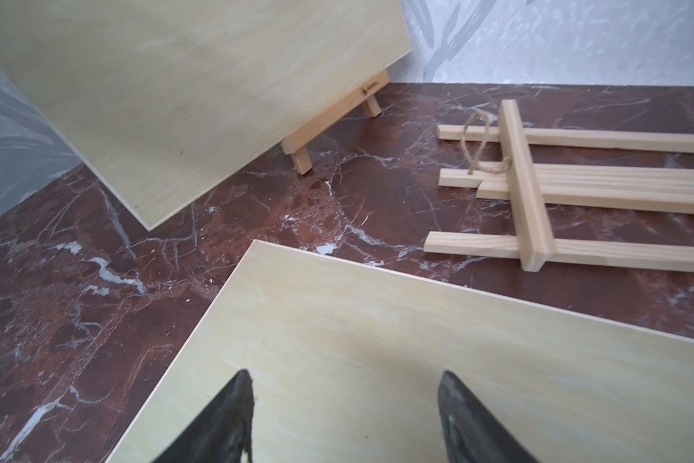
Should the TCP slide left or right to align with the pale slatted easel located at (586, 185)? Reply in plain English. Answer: The answer is right.
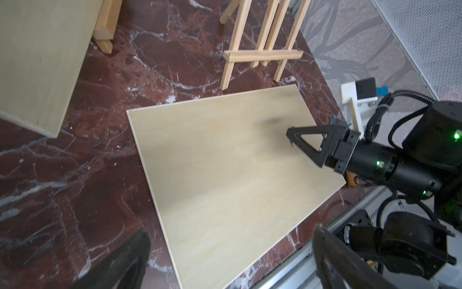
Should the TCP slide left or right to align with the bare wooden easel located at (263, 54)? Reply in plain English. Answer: The answer is right.
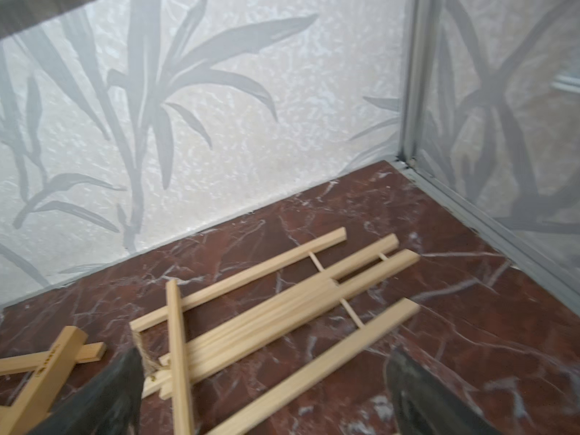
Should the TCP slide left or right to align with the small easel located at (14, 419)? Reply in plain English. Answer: The answer is left.
